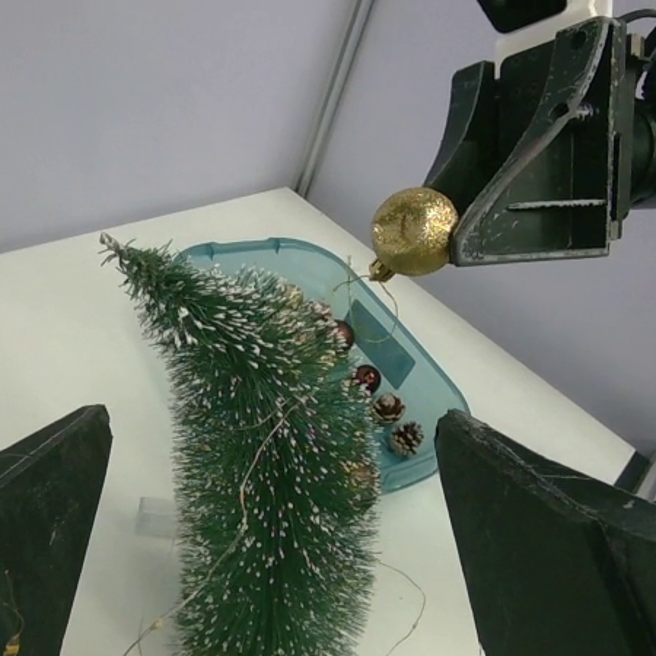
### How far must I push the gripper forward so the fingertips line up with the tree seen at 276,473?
approximately 2.5 cm

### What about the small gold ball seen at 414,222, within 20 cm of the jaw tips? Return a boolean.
true

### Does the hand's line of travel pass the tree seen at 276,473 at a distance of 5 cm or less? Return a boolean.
false

